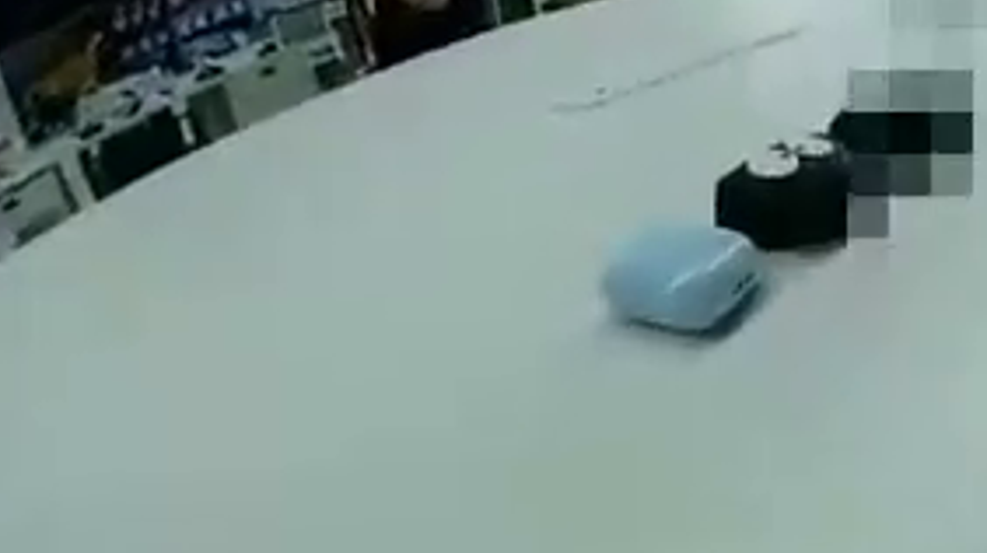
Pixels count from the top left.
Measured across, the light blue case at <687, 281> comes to 5.4 centimeters.
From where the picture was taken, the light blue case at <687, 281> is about 24.0 centimeters away.
